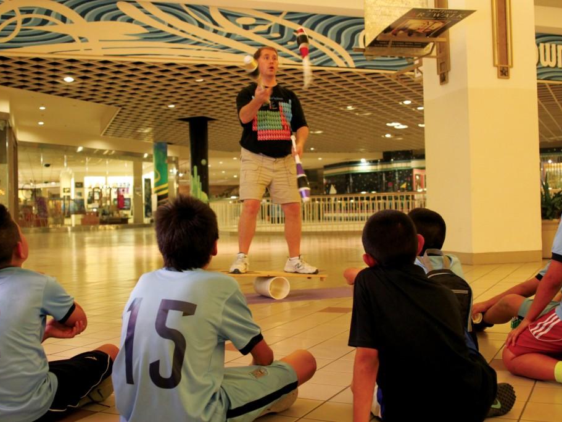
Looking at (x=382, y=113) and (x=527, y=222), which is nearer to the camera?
(x=527, y=222)

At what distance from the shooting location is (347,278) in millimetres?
2291

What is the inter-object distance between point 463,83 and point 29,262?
662 centimetres

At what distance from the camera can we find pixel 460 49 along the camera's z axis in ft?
21.5

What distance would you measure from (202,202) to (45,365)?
728 mm

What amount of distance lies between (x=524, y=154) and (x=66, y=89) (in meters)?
8.91

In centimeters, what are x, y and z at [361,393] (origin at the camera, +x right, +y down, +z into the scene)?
(22, 49, 160)

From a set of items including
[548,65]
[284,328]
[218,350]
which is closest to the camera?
[218,350]

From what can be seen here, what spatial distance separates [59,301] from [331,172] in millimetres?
31141

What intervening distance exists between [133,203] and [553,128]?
17423 mm

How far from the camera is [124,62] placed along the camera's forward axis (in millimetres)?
9663

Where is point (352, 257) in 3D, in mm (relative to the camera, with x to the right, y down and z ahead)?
(1039, 672, 8578)

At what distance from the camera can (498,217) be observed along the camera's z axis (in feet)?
21.3

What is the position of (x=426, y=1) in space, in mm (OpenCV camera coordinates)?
(1596, -2292, 6484)

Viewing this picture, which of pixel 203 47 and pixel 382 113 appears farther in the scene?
pixel 382 113

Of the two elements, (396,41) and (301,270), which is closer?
(301,270)

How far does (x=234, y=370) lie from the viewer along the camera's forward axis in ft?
5.91

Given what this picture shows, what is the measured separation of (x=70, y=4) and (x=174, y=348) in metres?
8.82

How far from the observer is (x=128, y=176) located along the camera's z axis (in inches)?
1028

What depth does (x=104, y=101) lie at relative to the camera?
43.2 feet

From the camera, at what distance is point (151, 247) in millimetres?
12146

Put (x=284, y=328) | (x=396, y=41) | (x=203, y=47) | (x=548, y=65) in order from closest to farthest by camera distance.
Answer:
(x=284, y=328) → (x=396, y=41) → (x=203, y=47) → (x=548, y=65)

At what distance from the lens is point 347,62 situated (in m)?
10.5
